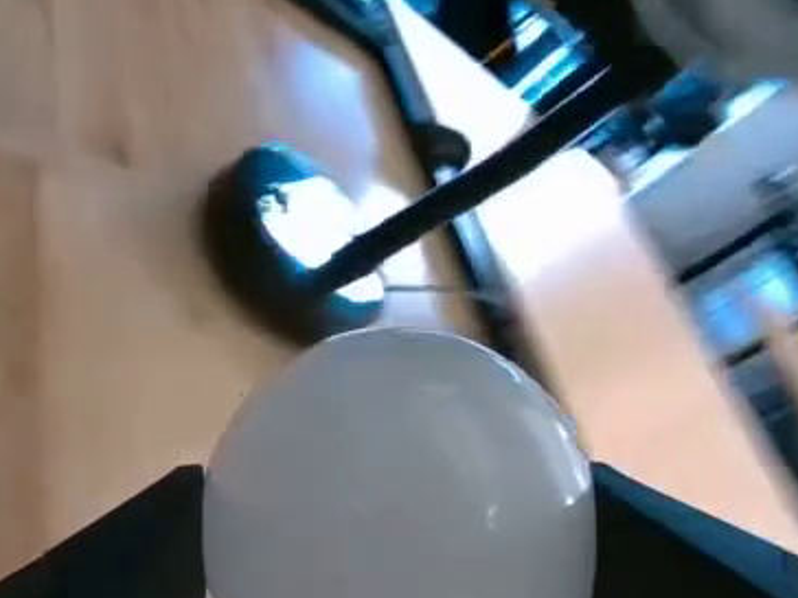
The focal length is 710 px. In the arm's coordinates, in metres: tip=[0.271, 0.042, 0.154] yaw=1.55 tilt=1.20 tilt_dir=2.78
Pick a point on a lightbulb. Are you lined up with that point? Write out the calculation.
Lightbulb: pixel (395, 522)
Where the gripper would land if it went straight down: (394, 494)
Error right in the picture ~ -0.010 m
Error up in the picture ~ -0.011 m
Picture right, in the arm's axes = (cos(yaw), sin(yaw)) = (cos(1.55), sin(1.55)) = (0.021, 1.000)
Picture up, in the arm's axes = (-sin(yaw), cos(yaw)) = (-1.000, 0.021)
Move = error right * picture right + error up * picture up = -0.010 * (0.021, 1.000) + (-0.011) * (-1.000, 0.021) = (0.011, -0.010) m
New position = tip + move = (0.271, 0.042) + (0.011, -0.010) = (0.282, 0.032) m
Length of the move = sqrt(0.011**2 + (-0.010)**2) = 0.015 m
Lined up (within 0.02 m)? 0.015 < 0.02, so yes
